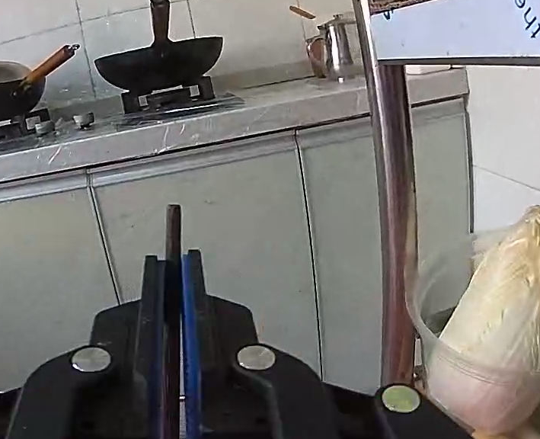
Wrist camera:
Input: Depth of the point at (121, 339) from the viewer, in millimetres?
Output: 89 mm.
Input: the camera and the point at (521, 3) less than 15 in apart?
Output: Yep.
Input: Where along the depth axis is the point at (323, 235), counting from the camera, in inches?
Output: 37.0 in.
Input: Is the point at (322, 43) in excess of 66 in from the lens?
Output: Nope.
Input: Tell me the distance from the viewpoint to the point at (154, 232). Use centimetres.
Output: 88.0 cm.
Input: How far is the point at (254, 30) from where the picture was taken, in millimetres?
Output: 1331 mm.
